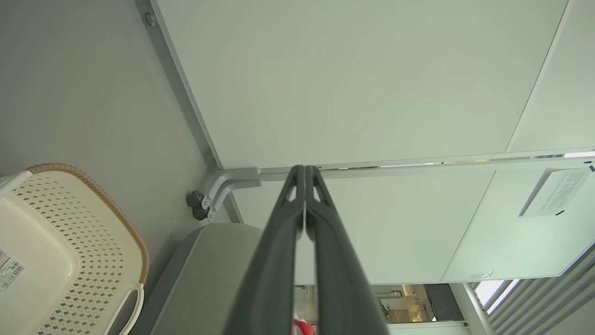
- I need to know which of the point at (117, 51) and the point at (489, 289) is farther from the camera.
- the point at (489, 289)
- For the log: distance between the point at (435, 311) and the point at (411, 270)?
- 11.5 ft
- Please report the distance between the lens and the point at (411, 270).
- 4.5 ft
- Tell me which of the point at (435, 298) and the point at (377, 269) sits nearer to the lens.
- the point at (377, 269)
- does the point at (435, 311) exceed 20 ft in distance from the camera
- no
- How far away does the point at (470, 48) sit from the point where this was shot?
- 2.1 ft
